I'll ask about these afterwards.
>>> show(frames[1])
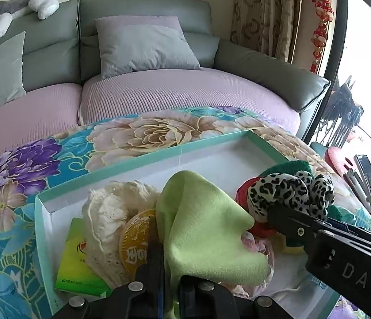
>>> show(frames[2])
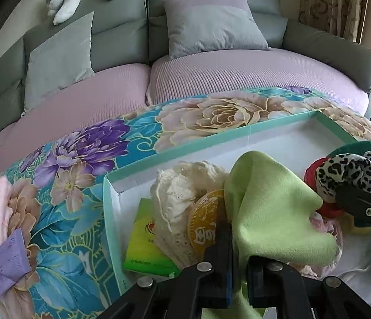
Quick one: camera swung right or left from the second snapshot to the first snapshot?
right
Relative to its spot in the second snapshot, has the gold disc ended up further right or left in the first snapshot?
left
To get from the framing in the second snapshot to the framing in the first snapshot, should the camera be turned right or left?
right
